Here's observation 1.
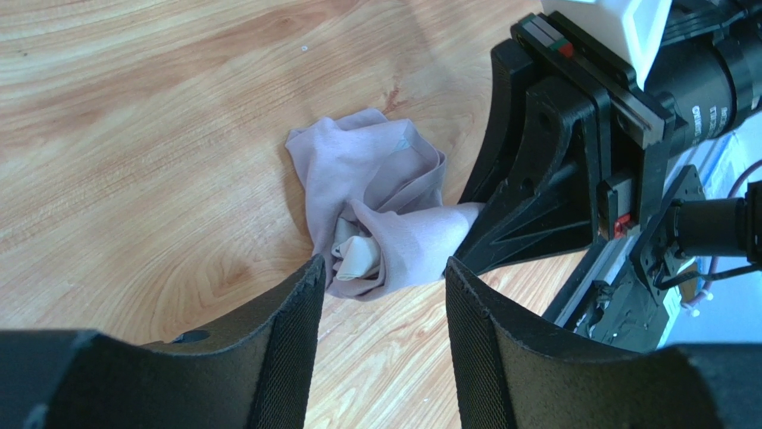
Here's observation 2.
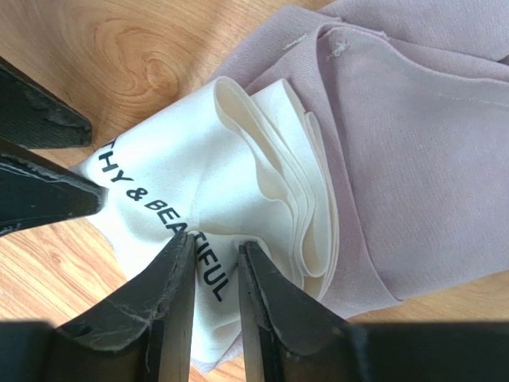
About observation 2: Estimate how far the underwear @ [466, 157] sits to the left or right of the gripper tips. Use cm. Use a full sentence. The TCP must translate sideways to align with the underwear @ [466, 157], by 6.8 centimetres to the right.
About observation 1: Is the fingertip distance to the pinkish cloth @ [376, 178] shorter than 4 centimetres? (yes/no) no
